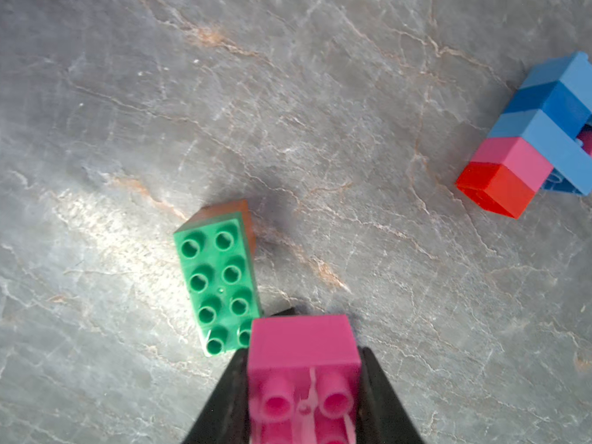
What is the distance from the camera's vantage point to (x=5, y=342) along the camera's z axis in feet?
0.663

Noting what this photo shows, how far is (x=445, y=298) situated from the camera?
230mm

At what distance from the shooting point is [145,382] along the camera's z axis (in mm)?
218

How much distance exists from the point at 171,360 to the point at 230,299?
103mm

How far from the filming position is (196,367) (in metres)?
0.220

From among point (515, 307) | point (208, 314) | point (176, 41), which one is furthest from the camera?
point (515, 307)

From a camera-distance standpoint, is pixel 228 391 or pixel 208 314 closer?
pixel 228 391

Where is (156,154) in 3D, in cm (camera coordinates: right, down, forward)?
(-8.8, -4.1, 18.6)

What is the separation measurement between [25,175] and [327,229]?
193 millimetres

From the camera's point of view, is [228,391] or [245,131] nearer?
[228,391]

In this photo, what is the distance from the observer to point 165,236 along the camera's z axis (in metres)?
0.198

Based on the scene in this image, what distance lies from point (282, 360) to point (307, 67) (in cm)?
16.3

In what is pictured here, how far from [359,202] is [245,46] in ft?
0.393

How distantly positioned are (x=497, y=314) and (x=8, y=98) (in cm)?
36.2

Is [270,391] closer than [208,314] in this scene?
Yes

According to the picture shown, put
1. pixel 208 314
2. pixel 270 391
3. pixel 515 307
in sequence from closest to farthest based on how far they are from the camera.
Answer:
pixel 270 391, pixel 208 314, pixel 515 307

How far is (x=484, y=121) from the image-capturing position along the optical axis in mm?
204

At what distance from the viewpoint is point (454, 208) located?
0.707ft

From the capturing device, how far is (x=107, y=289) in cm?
20.1

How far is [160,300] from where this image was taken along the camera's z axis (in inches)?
8.13

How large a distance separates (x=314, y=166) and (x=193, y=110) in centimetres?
8.4

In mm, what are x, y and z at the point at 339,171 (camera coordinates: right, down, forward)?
(30, -33, 200)

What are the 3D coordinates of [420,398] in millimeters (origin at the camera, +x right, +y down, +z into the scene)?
(100, 131, 247)
